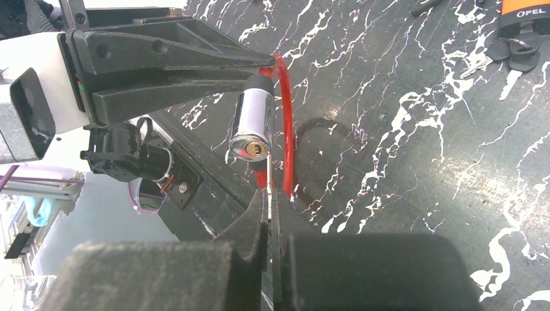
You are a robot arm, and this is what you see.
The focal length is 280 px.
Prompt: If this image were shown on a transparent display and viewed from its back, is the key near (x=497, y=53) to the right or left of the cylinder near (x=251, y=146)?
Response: left

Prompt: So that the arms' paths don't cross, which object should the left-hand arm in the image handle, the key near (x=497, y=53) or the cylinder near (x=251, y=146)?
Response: the cylinder

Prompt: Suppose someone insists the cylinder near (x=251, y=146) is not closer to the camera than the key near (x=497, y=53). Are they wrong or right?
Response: wrong

